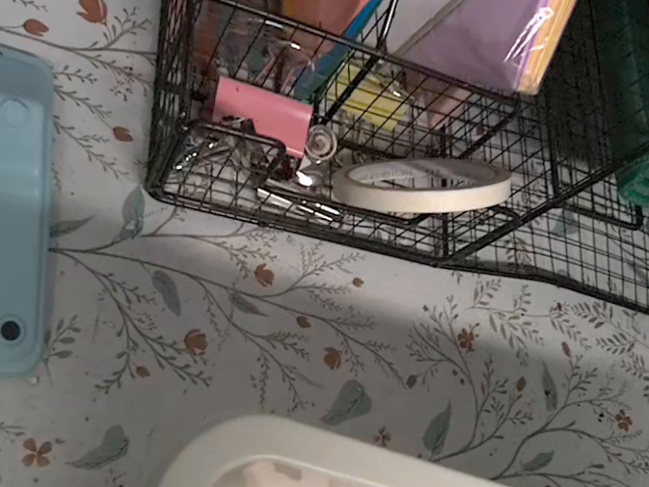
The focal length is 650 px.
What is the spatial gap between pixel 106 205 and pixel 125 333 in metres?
0.060

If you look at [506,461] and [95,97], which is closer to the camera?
[95,97]

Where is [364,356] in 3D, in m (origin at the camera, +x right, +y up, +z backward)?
(0.021, -0.061, -0.358)

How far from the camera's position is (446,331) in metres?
0.391

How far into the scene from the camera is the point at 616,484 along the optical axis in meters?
0.417

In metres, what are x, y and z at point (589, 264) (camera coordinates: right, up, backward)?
(0.184, -0.018, -0.468)

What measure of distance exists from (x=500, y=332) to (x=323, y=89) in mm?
177

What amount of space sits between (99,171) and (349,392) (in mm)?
166

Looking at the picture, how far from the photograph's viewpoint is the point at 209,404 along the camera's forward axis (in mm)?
306

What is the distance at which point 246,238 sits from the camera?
0.348 m

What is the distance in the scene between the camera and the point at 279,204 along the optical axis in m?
0.360

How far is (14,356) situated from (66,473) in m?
0.052

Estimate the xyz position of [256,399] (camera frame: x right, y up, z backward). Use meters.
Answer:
(-0.035, -0.075, -0.318)

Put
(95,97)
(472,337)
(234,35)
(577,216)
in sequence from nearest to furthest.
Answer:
(234,35) < (95,97) < (472,337) < (577,216)

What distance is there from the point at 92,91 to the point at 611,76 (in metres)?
0.266

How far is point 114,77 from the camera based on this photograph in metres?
0.344

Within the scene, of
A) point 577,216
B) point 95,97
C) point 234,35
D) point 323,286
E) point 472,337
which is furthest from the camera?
point 577,216

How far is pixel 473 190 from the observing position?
31.7cm

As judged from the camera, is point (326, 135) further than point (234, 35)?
Yes

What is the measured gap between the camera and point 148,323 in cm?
30.6

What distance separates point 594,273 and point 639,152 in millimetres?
190

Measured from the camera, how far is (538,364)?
41.9cm

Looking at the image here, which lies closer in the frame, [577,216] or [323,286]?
[323,286]
